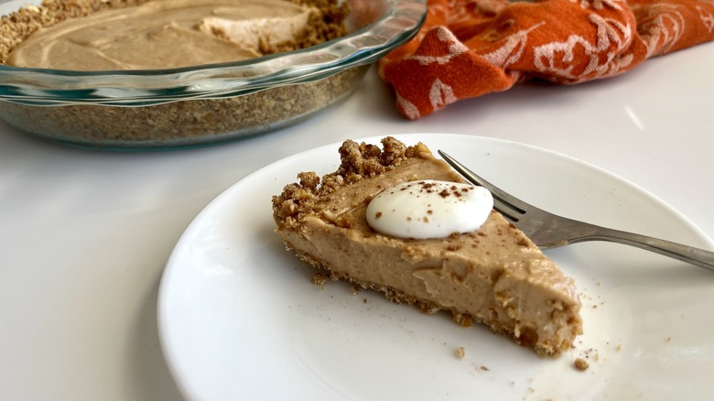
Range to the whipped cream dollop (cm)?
26.1
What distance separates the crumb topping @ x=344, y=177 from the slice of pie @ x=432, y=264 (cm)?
4.9
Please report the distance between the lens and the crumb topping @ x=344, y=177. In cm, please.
29.1
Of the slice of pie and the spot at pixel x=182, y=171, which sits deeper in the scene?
spot at pixel x=182, y=171
